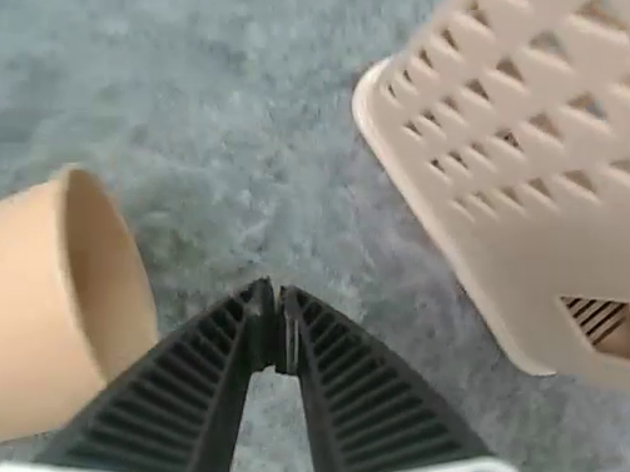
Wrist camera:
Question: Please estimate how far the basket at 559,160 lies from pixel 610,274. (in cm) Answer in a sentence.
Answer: They're about 3.3 centimeters apart.

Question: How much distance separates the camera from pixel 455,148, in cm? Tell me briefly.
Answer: Roughly 17.2 centimeters from the viewpoint.

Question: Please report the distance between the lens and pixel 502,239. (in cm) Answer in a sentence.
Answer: It's about 18.1 centimeters away.

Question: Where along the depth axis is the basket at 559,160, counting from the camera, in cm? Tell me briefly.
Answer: Approximately 13.6 centimeters.

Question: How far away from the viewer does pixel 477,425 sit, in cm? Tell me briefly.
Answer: Somewhere near 23.6 centimeters.

